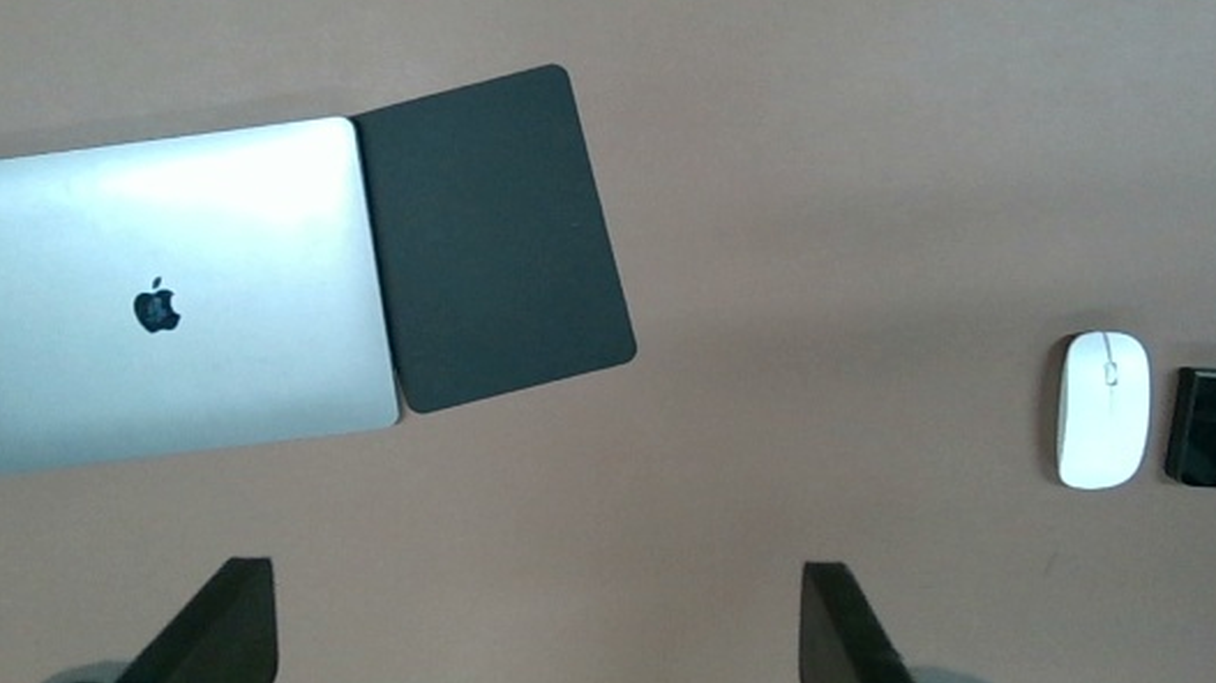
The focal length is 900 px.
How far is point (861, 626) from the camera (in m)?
0.126
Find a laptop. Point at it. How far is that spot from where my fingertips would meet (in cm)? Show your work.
Where the fingertips would meet: at (537, 608), depth ≈ 16.4 cm
Laptop: at (148, 296), depth ≈ 59.2 cm
Ahead = object depth − fingertip depth = 59.2 − 16.4 = 42.8 cm
Right of the fingertips ≈ -28.6 cm
Down from the fingertips ≈ -4.5 cm
Straight-line distance = √(ahead² + right² + down²) = √(42.8² + (-28.6)² + (-4.5)²) = 51.7 cm
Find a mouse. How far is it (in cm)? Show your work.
Pixel: (1106, 365)
Edges: (1099, 487), (1109, 332)
Apparent size = √((1109 − 1099)² + (487 − 332)²) = 155 px
Actual size ≈ 10.9 cm
Distance from the camera = focal length × actual size / apparent size = 900 × 10.9 / 155 = 63.3 cm
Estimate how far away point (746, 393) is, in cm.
62.3
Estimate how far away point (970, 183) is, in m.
0.609
